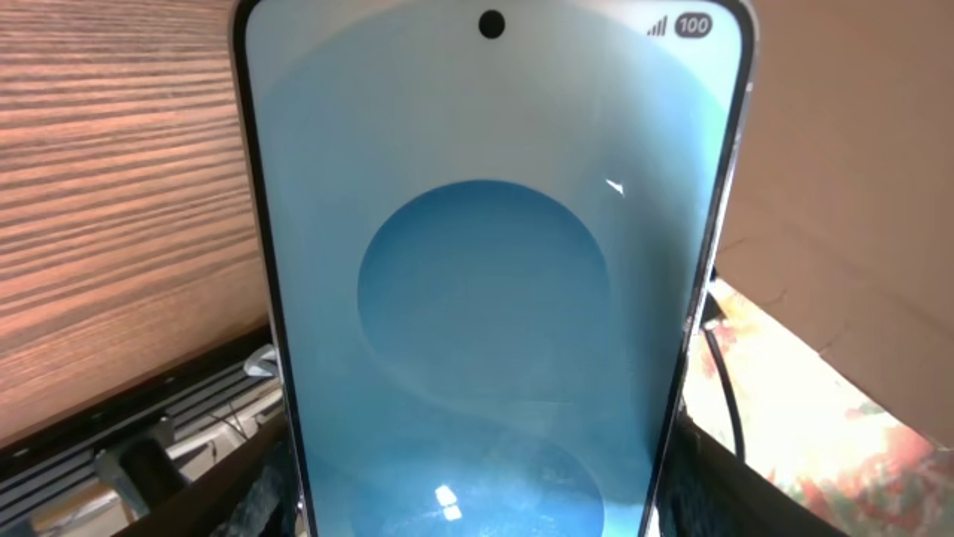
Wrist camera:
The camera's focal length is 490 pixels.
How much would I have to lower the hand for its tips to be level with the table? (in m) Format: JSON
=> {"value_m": 0.180}
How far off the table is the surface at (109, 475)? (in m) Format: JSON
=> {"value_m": 0.028}
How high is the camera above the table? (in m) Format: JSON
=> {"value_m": 0.183}
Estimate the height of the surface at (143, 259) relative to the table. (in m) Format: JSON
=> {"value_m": 0.000}
